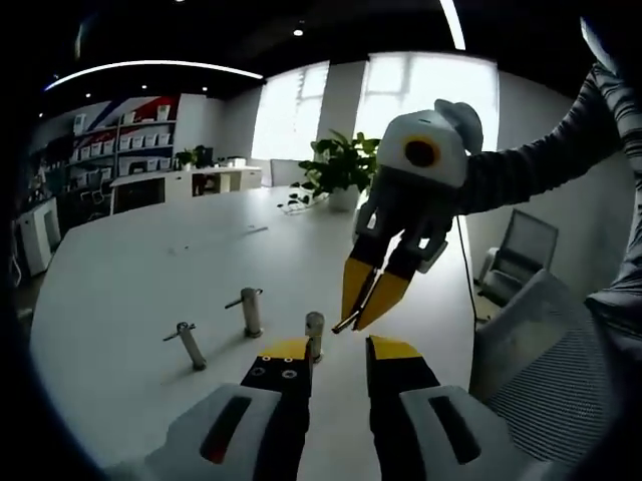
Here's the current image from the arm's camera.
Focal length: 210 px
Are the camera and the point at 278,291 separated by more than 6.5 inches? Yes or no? Yes
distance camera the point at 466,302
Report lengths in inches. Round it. Along the camera's viewing axis, the point at 466,302 is 15 inches out.
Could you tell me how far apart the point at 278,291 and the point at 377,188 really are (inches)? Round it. Measured point to point, the point at 278,291 and the point at 377,188 are 9 inches apart.
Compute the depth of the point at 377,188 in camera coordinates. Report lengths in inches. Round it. By my estimate, the point at 377,188 is 7 inches from the camera.
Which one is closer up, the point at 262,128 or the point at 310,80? Of the two, the point at 262,128 and the point at 310,80, the one nearest the camera is the point at 310,80.
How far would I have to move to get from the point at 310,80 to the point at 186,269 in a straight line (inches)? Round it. Between the point at 310,80 and the point at 186,269, the distance is 150 inches.
